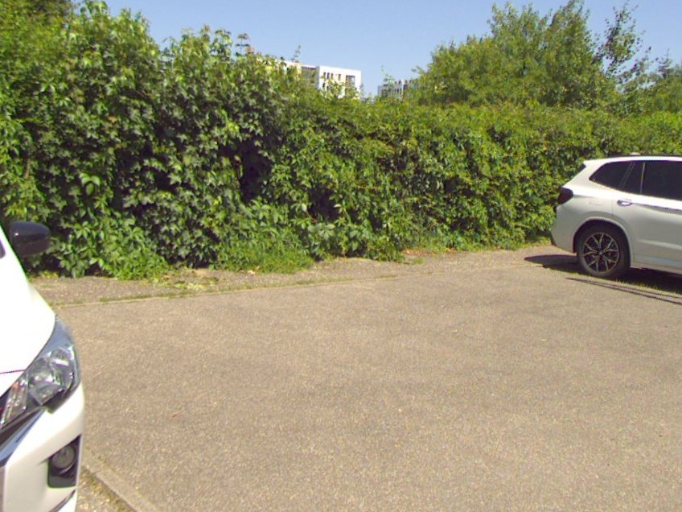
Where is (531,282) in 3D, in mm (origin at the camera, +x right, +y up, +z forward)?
(2236, -298, 9665)

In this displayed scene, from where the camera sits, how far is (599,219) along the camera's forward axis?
37.1ft

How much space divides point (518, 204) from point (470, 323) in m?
7.33

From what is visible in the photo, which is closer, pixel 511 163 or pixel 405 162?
pixel 405 162

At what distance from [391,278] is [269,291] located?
6.29ft

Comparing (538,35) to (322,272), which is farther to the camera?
(538,35)

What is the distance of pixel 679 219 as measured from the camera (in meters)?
10.2

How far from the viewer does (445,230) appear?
41.4 ft

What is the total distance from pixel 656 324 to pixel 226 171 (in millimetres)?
4715

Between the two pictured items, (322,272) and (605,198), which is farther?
(605,198)

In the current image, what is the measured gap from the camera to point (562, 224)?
1146cm

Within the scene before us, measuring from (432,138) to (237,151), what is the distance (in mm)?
3561

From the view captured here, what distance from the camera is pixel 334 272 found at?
9.46 m

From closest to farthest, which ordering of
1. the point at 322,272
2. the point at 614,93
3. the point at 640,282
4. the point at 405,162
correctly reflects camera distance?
the point at 322,272 < the point at 640,282 < the point at 405,162 < the point at 614,93

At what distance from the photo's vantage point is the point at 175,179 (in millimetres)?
8680

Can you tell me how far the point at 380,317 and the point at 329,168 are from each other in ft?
11.6

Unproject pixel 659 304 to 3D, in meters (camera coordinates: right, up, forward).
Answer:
(3.40, -0.49, 8.86)

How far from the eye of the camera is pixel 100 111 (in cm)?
786

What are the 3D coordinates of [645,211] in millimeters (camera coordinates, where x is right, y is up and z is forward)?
(3895, 568, 10544)

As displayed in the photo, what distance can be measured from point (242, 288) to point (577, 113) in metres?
9.89

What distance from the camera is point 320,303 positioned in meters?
7.54

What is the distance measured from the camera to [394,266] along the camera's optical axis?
10265 millimetres

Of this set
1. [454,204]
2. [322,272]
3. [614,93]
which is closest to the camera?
[322,272]
